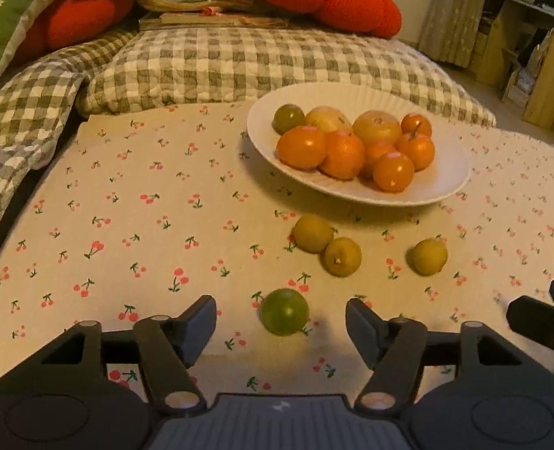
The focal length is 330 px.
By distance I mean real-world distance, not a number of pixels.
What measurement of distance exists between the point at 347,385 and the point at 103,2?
623 millimetres

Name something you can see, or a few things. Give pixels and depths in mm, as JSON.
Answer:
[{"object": "grey checked cushion", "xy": [246, 61], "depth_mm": 373}, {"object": "green fruit", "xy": [284, 311], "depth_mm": 182}, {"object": "white plate", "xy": [447, 186], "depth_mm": 245}]

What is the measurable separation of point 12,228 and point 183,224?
168mm

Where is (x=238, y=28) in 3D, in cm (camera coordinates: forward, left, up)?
(44.1, 5.9, 29.9)

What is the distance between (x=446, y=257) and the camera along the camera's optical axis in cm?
22.1

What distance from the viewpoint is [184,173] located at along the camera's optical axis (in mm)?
292

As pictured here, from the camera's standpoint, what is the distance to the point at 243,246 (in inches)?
9.34

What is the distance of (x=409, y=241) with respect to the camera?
25.1cm

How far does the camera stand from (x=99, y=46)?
1.420 ft

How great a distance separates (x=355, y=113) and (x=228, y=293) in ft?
0.815

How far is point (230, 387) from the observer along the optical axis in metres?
0.166

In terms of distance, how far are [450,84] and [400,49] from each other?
10.0 cm

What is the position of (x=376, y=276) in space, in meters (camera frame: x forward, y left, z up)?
(0.226, -0.070, -0.036)

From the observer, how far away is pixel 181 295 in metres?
0.205

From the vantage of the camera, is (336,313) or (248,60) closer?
(336,313)

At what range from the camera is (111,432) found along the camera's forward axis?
0.046 m

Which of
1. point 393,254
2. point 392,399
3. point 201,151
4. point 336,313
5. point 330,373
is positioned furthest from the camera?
point 201,151

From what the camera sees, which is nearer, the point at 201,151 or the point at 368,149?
the point at 368,149
